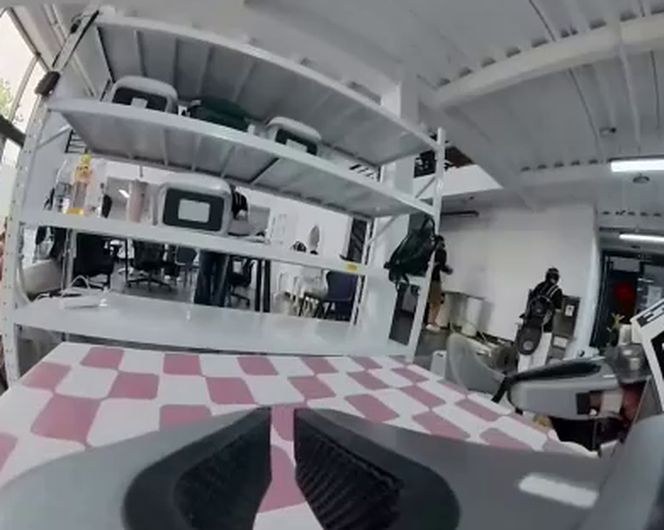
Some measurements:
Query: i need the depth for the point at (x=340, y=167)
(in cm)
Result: 118.1
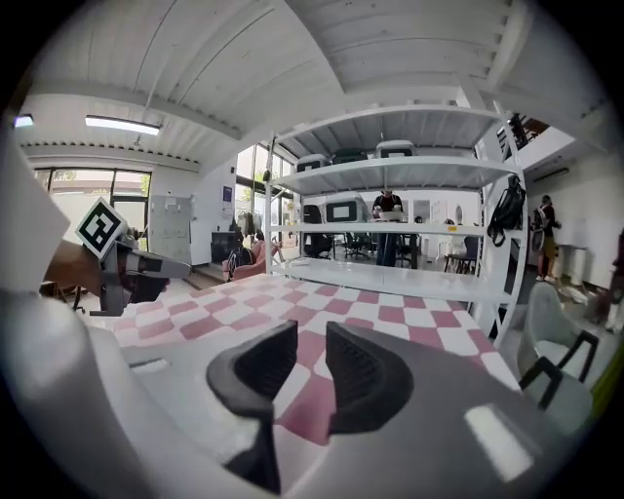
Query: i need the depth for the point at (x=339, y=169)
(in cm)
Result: 95.9
